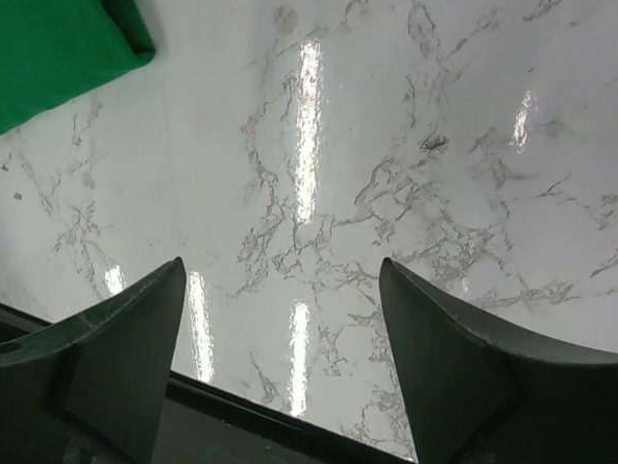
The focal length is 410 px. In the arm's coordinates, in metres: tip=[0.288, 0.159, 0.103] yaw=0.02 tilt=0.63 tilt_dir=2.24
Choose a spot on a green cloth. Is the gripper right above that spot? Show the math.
Green cloth: at (46, 31)
Where the gripper would land: (349, 195)
Offset right in the picture ≈ -0.168 m
Offset up in the picture ≈ 0.087 m
Picture right, in the arm's axes = (cos(yaw), sin(yaw)) = (cos(0.02), sin(0.02)) = (1.000, 0.020)
Picture up, in the arm's axes = (-sin(yaw), cos(yaw)) = (-0.020, 1.000)
Move = offset right * picture right + offset up * picture up = -0.168 * (1.000, 0.020) + 0.087 * (-0.020, 1.000) = (-0.170, 0.084) m
Goal = tip + move = (0.288, 0.159) + (-0.170, 0.084) = (0.118, 0.243) m
Distance to move = sqrt((-0.170)^2 + 0.084^2) = 0.190 m
Lined up (within 0.02 m)? 0.190 >= 0.02, so no
